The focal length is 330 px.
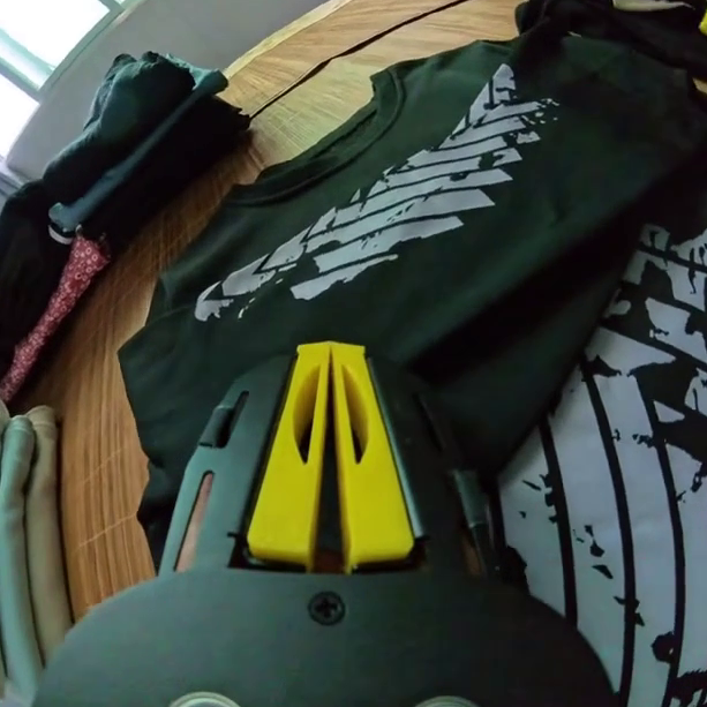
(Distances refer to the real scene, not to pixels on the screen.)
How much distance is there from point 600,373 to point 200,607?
0.548 feet

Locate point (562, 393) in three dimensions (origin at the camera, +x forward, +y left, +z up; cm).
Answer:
(13.2, -9.6, -1.8)

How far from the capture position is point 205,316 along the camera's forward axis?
0.808 feet

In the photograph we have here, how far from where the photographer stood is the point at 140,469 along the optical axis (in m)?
0.245

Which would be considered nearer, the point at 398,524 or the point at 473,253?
the point at 398,524

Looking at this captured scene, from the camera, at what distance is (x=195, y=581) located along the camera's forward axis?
0.046 meters

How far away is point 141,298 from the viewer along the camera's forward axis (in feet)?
1.216

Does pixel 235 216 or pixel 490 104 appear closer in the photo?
pixel 490 104

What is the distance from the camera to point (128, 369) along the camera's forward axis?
26.5 centimetres

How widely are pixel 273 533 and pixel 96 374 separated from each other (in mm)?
450

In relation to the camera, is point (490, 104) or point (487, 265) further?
point (490, 104)

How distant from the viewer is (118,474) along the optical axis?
258 millimetres

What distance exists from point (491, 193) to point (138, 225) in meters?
0.560

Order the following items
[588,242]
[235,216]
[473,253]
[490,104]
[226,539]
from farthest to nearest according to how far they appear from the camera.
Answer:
[235,216], [490,104], [473,253], [588,242], [226,539]

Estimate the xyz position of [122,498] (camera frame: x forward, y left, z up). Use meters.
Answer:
(0.242, 0.216, -0.139)

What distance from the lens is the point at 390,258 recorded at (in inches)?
7.54

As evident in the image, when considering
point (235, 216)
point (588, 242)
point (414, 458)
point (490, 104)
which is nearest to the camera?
point (414, 458)

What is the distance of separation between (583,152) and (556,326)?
129 mm

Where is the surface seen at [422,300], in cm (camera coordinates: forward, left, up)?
(17.2, -3.7, 2.8)

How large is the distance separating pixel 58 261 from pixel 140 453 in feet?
1.464

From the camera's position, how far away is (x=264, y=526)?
2.46 inches

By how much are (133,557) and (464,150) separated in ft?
1.394

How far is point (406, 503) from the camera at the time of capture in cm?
7.0
